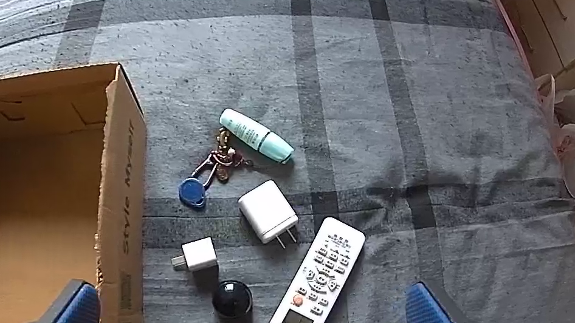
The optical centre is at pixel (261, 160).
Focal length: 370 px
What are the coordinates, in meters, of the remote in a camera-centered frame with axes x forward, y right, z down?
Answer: 0.352, 0.060, 0.108
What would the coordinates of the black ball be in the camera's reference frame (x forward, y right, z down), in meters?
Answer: 0.327, -0.023, 0.114
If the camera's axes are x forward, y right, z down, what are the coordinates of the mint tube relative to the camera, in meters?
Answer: 0.396, 0.000, -0.041
